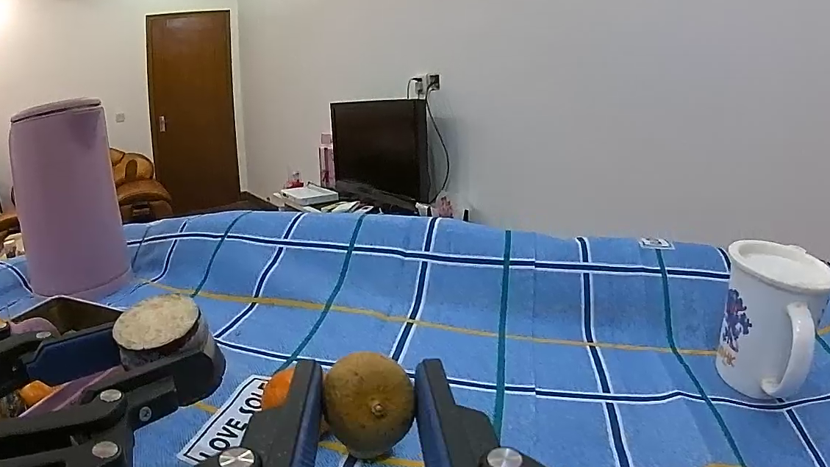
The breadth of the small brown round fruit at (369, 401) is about 2.4 cm.
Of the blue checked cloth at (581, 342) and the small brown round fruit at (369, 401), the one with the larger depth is the blue checked cloth.
